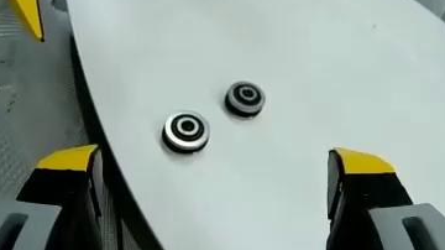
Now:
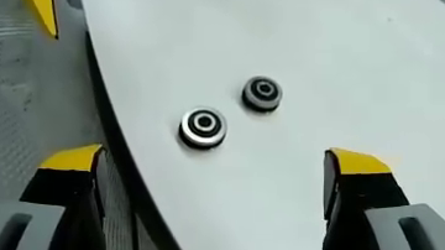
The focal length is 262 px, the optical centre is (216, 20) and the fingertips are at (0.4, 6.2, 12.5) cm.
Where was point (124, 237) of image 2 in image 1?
[109, 238]
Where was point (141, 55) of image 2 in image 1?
[125, 57]
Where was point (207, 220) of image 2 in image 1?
[191, 224]
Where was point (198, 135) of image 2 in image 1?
[181, 139]
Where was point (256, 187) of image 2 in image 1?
[240, 191]
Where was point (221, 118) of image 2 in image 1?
[204, 122]
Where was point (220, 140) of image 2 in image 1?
[203, 144]
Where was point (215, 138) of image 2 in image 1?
[198, 142]
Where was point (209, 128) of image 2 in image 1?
[192, 132]
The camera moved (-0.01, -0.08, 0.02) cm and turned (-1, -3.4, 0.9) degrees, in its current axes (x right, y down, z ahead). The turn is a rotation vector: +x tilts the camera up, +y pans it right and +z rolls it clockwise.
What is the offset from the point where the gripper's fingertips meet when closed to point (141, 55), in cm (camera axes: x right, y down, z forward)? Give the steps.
Same point in image 1: (125, 57)
Lens distortion: small
Without the rotation = (125, 57) rotated by (1, 3.4, -0.9) degrees = (143, 53)
Shift in x = 143 - 141 = 2 px, too small to triangulate
Depth by eye ~ 31.1 cm
Right of the camera ~ -9.2 cm
Down from the camera ~ 4.2 cm
Offset = (right, down, depth) - fingertips = (-9.2, 4.2, 31.1) - (0.4, 6.2, 12.5) = (-9.6, -2.0, 18.6) cm
Between the fingers? no
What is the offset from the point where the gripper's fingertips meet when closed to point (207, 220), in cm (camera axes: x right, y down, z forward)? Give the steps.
Same point in image 1: (191, 224)
Lens distortion: too large to triangulate
Depth by eye ~ 16.4 cm
Right of the camera ~ -0.7 cm
Down from the camera ~ 16.0 cm
Offset = (right, down, depth) - fingertips = (-0.7, 16.0, 16.4) - (0.4, 6.2, 12.5) = (-1.1, 9.8, 3.9) cm
Between the fingers? no
